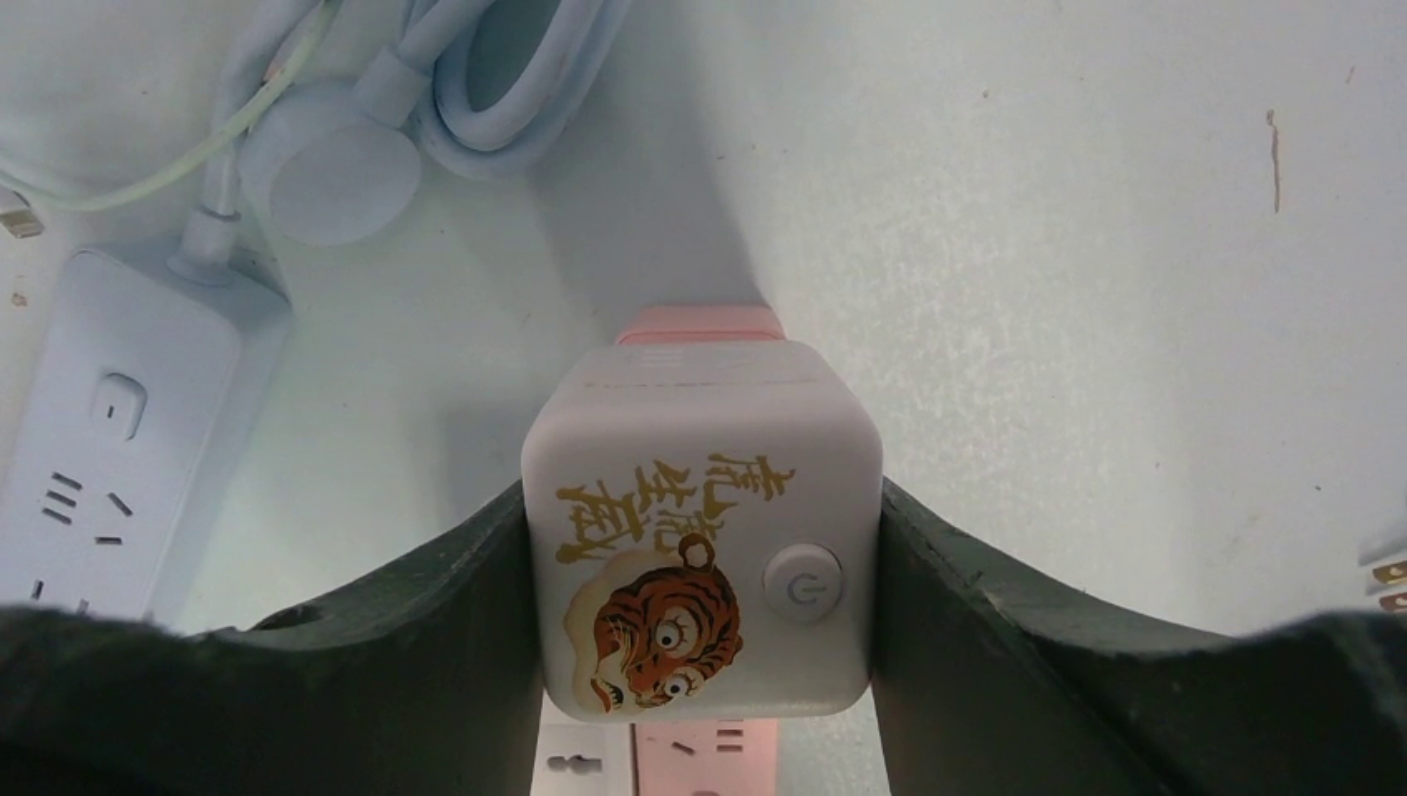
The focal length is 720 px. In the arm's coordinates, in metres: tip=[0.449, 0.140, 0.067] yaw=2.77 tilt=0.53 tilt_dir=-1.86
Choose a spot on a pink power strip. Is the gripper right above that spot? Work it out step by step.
Pink power strip: at (701, 758)
Where the gripper would land: (706, 482)
Error right in the image: about -0.003 m
Error up in the image: about -0.108 m
Image right, in the arm's axes = (cos(yaw), sin(yaw)) = (cos(2.77), sin(2.77)) = (-0.932, 0.363)
Image up, in the arm's axes = (-sin(yaw), cos(yaw)) = (-0.363, -0.932)
Move = error right * image right + error up * image up = -0.003 * (-0.932, 0.363) + (-0.108) * (-0.363, -0.932) = (0.042, 0.100) m
Goal = tip + move = (0.449, 0.140) + (0.042, 0.100) = (0.491, 0.240) m
Distance to move = sqrt(0.042^2 + 0.100^2) = 0.108 m
Lined up (within 0.02 m)? 0.108 >= 0.02, so no
